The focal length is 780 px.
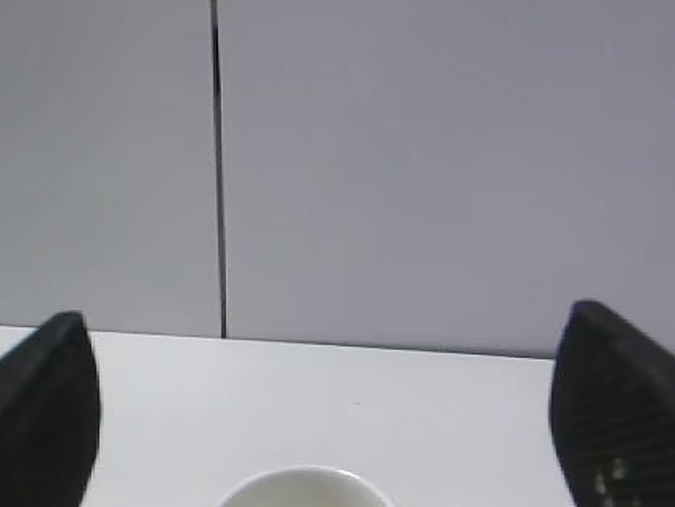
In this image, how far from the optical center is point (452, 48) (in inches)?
17.08

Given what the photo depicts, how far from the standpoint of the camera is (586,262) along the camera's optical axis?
1.642 ft

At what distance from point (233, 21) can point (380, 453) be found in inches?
10.12

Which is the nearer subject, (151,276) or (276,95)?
(276,95)

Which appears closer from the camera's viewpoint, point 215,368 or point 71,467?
point 71,467

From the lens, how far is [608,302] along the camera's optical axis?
515 millimetres

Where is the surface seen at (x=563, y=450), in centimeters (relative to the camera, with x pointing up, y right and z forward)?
(-2.9, 3.4, 12.1)

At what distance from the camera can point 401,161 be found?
1.548 feet

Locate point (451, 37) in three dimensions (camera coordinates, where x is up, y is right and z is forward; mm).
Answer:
(120, 63, 431)

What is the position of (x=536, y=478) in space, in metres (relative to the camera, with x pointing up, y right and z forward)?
(-0.123, 0.109, 0.440)

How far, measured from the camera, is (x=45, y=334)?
0.109 meters

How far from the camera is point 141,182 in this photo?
0.491 m

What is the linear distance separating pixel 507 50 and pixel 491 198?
0.303 feet

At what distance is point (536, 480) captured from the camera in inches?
17.27

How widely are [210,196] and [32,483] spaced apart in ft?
1.321

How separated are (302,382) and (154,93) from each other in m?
0.201

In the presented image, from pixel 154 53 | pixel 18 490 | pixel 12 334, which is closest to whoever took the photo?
pixel 18 490

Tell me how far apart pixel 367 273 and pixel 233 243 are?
0.295 feet

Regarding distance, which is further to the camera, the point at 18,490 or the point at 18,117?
the point at 18,117

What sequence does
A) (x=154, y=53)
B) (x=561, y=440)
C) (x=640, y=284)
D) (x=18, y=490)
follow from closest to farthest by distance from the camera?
(x=18, y=490)
(x=561, y=440)
(x=154, y=53)
(x=640, y=284)

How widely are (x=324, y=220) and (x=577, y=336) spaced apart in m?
0.388

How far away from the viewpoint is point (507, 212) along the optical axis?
0.485 m

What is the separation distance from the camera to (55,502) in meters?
0.106
